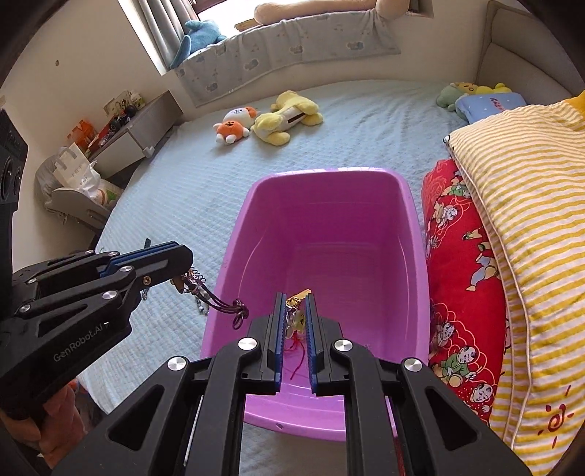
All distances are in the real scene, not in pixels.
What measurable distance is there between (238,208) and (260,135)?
31.0 centimetres

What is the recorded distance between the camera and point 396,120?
0.640 m

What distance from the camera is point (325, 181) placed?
1.141 feet

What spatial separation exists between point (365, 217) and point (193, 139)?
96.7cm

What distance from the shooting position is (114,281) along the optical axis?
0.079 meters

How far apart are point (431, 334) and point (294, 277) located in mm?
295

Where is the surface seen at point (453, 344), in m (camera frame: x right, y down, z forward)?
(0.174, 0.102, 0.183)

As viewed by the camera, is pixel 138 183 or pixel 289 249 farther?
pixel 138 183

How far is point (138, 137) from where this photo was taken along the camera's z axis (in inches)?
31.76

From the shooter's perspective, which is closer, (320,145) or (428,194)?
(428,194)

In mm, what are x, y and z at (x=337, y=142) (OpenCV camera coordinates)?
(136, -337, 644)

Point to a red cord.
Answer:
(300, 356)

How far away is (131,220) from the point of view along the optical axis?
761 mm

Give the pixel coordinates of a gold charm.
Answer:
(298, 321)

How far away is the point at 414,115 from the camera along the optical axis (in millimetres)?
636

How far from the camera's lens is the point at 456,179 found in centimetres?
27.7

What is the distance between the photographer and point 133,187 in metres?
0.909

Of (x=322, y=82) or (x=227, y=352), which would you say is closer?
(x=227, y=352)

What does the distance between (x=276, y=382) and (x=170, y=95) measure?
1.520 metres

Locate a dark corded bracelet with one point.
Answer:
(239, 309)
